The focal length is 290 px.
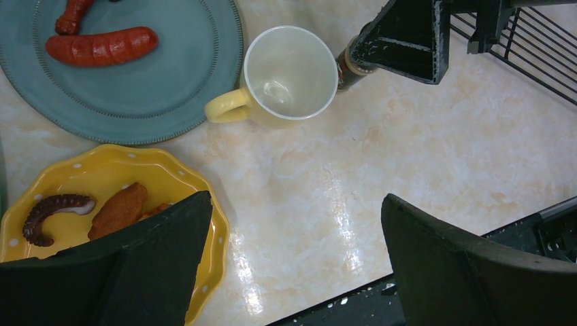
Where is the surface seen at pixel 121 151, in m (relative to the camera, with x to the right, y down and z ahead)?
(-0.164, -0.011, 0.279)

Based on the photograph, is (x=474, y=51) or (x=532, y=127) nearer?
(x=474, y=51)

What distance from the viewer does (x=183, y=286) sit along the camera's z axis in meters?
0.116

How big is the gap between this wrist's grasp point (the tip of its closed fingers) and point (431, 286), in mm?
74

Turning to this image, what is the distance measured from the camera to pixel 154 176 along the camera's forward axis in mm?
298

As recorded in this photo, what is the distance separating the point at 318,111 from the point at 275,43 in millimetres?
73

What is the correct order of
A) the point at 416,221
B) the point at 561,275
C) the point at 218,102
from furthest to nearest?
1. the point at 218,102
2. the point at 416,221
3. the point at 561,275

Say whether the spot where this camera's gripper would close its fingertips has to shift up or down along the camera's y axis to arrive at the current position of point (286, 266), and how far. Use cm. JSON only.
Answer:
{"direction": "down", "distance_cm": 10.0}

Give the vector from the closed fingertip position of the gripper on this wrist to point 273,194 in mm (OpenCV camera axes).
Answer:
(-22, 17, 189)

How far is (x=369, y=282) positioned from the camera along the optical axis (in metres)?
0.363

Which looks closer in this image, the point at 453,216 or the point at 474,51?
the point at 474,51

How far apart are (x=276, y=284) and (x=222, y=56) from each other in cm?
25.9

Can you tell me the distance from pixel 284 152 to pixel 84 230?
0.214 m

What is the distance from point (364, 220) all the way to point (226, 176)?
176mm

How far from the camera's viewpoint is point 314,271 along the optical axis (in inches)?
13.61

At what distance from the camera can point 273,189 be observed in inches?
13.31

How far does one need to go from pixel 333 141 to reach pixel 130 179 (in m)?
0.226

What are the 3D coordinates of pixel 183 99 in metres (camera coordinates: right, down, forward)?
(-0.115, -0.066, 0.306)

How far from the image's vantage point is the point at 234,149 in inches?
12.95

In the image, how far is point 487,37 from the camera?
18.1cm

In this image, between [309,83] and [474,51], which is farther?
[309,83]

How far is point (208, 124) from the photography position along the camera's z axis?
32.3 cm

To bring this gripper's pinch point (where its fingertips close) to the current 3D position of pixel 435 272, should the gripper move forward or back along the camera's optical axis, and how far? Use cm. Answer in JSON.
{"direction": "back", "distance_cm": 5.9}

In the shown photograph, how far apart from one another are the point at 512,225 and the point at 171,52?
509mm

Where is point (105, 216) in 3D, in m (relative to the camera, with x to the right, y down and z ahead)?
(-0.173, 0.050, 0.269)

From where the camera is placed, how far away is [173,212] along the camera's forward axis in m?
0.112

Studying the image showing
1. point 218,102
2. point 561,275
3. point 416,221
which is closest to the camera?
point 561,275
